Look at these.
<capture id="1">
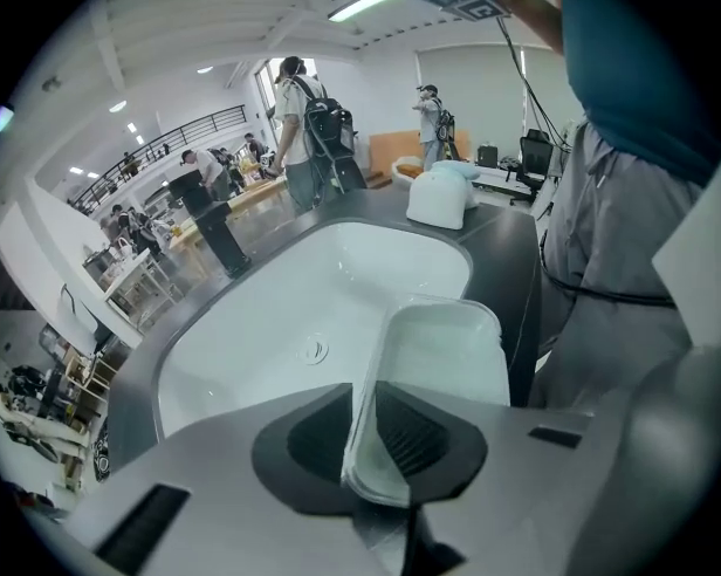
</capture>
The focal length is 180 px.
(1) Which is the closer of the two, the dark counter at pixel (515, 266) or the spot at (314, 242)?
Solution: dark counter at pixel (515, 266)
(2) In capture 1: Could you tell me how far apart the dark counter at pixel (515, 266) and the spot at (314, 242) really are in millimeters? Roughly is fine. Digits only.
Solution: 333
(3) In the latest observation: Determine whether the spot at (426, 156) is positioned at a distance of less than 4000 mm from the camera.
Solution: yep
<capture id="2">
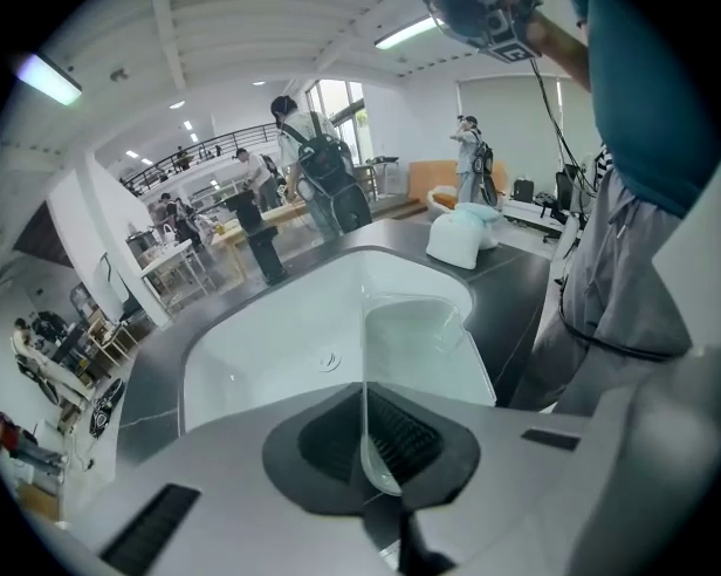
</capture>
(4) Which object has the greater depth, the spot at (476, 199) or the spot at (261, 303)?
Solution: spot at (476, 199)
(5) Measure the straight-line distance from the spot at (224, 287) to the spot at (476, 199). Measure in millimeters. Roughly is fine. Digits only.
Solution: 3657
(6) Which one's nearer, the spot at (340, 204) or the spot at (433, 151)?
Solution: spot at (340, 204)
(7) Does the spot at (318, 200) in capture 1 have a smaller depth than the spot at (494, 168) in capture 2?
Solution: yep
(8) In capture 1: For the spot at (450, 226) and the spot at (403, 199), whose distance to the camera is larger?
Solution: spot at (403, 199)
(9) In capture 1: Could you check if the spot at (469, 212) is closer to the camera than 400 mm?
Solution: yep
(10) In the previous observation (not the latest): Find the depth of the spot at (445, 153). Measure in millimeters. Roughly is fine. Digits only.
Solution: 1858
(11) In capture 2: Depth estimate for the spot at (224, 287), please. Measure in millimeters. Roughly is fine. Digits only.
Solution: 2069
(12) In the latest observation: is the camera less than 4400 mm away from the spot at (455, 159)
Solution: yep
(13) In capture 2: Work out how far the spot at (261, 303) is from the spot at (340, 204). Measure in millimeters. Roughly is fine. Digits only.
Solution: 1093
